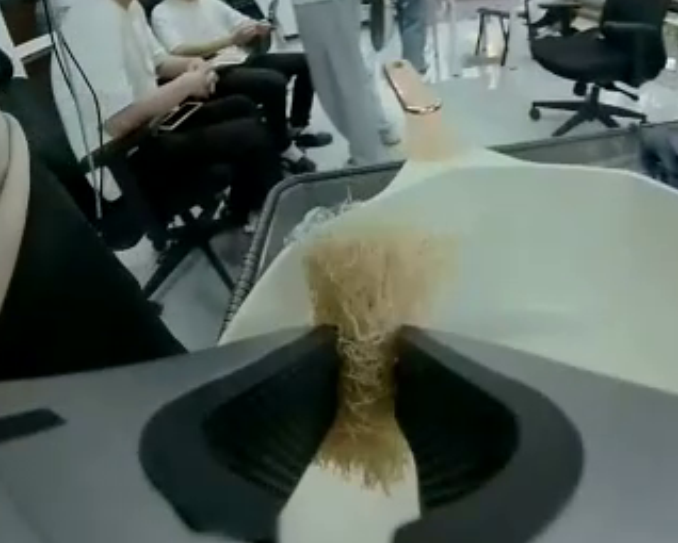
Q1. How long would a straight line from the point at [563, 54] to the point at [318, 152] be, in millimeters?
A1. 1372 mm

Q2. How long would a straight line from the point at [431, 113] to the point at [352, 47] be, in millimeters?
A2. 962 mm

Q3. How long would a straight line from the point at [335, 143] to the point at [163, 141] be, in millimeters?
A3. 1103 mm

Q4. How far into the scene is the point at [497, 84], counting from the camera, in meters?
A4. 1.893 m

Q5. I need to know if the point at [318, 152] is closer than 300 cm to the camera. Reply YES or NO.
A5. YES

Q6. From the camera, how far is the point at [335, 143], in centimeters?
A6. 174.7 cm

